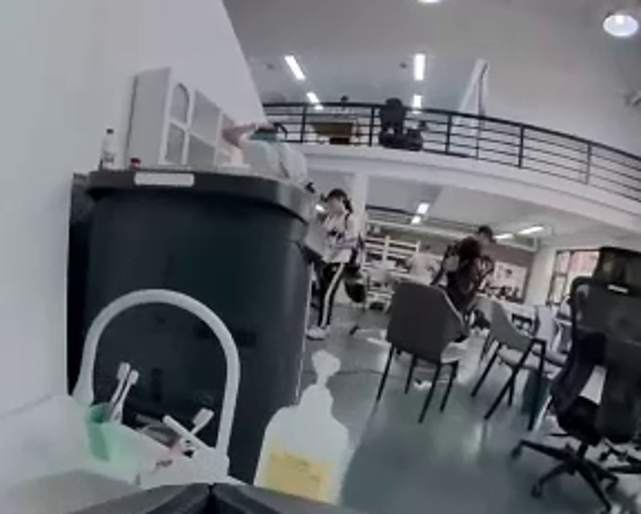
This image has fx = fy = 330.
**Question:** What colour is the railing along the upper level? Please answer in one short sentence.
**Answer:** The railing is black.

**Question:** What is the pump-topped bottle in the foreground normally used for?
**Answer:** Dispensing liquid, such as soap

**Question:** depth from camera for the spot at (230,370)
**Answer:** 39.5 cm, roughly.

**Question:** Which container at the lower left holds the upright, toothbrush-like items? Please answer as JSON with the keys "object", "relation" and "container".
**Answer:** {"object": "toothbrush-like items", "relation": "in", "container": "green cup"}

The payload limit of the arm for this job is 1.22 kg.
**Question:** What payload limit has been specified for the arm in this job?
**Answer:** 1.22 kg

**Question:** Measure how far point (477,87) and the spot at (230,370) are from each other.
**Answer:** Roughly 611.0 cm.

